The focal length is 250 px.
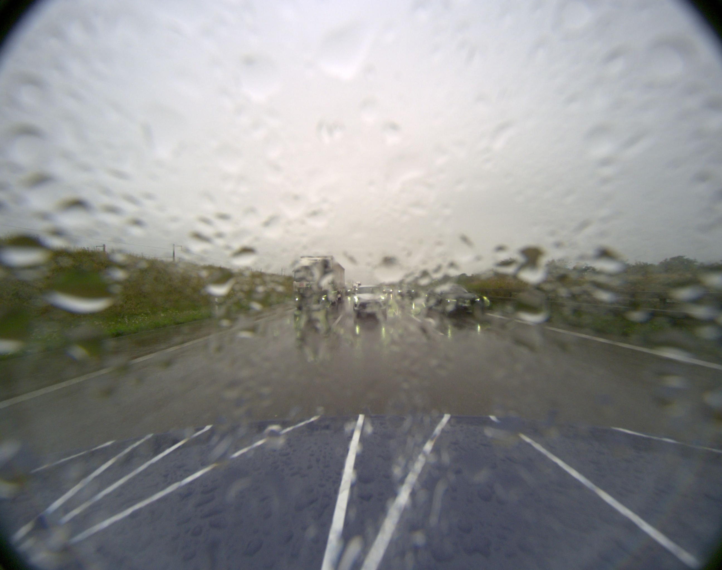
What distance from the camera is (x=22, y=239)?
12688 millimetres

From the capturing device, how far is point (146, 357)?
21.6ft

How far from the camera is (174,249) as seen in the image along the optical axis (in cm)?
4544

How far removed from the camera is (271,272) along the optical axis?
45665 mm

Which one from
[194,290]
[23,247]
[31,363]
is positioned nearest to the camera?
[31,363]

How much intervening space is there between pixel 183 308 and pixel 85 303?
205 inches

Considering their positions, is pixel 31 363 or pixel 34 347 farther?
pixel 34 347

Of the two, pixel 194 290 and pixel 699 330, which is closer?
pixel 699 330

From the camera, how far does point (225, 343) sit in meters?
8.02

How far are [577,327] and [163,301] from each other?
2105 cm

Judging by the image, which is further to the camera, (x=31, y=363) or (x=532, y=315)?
(x=532, y=315)

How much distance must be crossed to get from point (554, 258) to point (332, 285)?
8364cm

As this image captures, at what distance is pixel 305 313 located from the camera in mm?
17474

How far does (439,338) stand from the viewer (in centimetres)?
768

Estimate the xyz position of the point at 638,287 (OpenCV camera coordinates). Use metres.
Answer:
(8.43, 0.00, 7.74)

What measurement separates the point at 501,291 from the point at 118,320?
19439mm

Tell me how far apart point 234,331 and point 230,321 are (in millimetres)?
7473

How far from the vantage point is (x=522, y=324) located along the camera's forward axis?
31.6 feet

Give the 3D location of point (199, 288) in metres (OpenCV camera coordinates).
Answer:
(-13.61, 0.05, 21.13)

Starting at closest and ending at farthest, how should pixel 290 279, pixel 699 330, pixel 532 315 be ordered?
pixel 699 330, pixel 532 315, pixel 290 279

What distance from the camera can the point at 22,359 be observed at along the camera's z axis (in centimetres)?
666

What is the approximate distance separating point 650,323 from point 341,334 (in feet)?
27.1

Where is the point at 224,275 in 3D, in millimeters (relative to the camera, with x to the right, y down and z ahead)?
(-15444, -1405, 28426)
